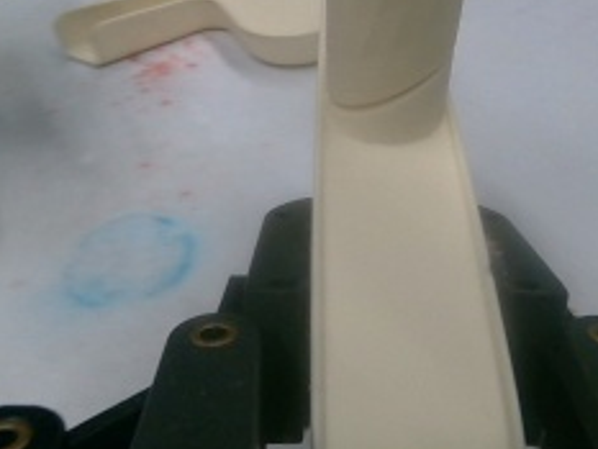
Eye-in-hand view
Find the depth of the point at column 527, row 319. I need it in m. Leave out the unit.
0.08
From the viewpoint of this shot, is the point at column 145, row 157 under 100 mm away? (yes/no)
no
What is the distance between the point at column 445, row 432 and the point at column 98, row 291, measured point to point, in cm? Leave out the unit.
17
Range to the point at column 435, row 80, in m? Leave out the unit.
0.10
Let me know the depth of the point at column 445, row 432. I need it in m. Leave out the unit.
0.07
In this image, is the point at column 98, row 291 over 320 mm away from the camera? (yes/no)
no
